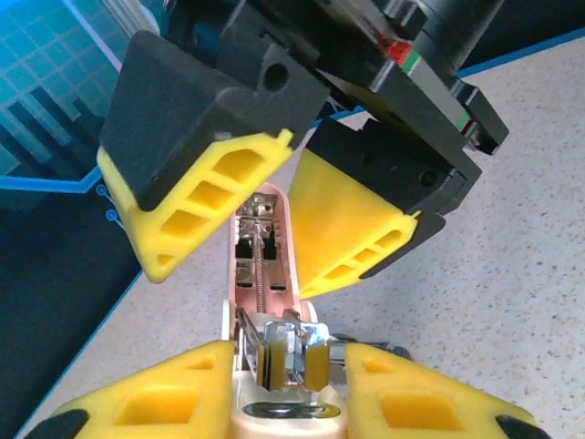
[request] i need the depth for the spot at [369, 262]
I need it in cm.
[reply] about 16.1 centimetres
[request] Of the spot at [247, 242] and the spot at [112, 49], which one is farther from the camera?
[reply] the spot at [112, 49]
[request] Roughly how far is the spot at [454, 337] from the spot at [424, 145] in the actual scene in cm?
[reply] about 21.4 centimetres
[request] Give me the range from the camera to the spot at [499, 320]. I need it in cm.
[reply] about 29.4 centimetres
